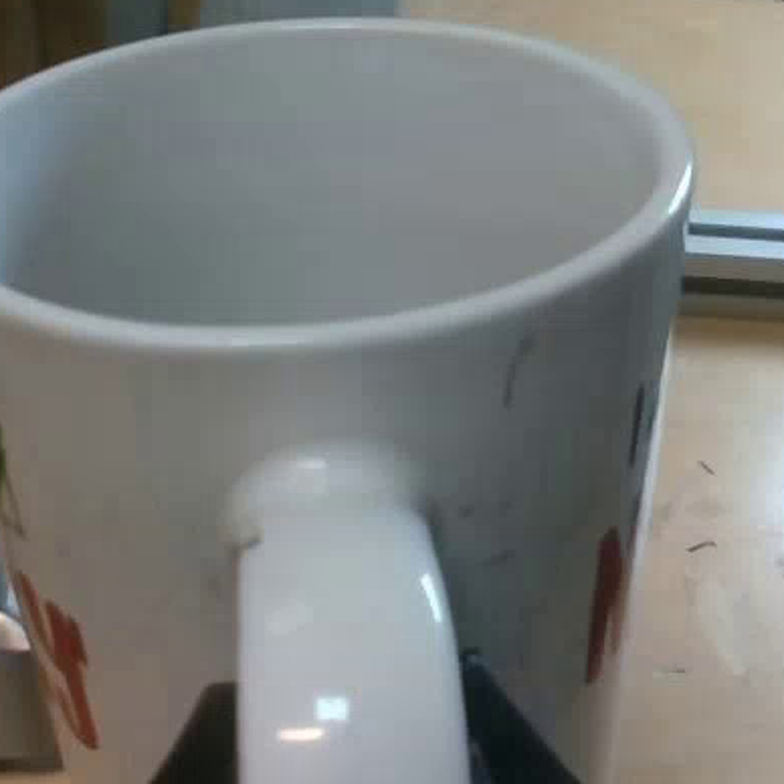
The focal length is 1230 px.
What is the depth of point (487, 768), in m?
0.087
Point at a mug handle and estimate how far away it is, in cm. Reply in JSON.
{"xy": [352, 732], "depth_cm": 8.3}
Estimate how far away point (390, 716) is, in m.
0.085
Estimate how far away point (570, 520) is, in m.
0.126
